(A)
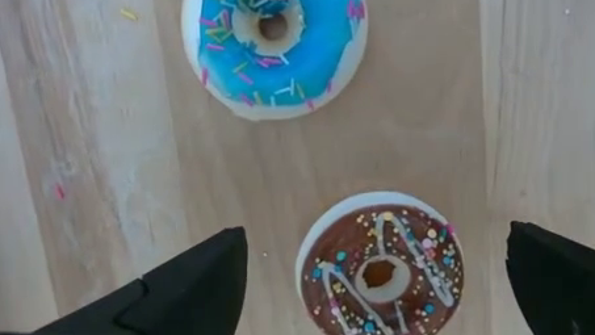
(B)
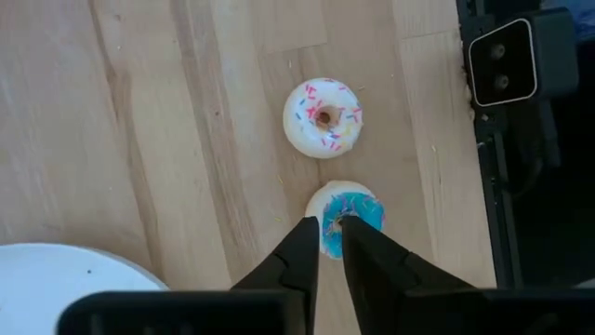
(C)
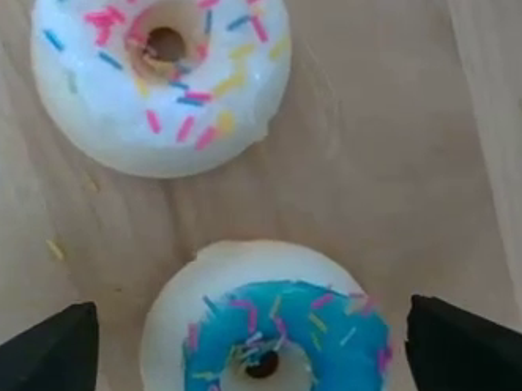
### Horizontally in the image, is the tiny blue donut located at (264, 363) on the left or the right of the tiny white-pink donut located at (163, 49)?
right

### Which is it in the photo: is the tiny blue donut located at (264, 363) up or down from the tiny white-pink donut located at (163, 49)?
down

